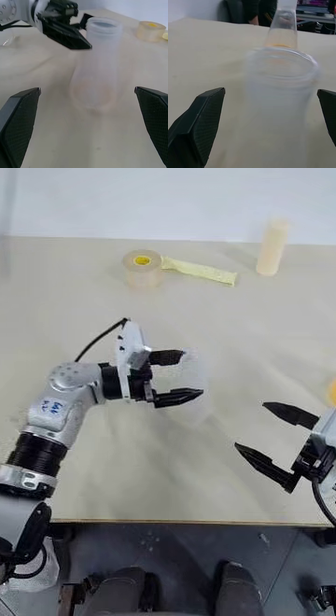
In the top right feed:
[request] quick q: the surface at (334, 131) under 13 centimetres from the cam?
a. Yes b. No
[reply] a
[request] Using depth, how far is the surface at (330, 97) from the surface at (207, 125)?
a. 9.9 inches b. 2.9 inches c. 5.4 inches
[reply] b
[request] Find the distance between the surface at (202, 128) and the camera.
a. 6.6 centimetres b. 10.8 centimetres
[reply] a
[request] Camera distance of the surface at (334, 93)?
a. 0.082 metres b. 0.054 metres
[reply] a
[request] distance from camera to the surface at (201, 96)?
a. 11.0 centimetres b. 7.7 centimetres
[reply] b
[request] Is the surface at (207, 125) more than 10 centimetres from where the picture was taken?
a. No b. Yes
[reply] a
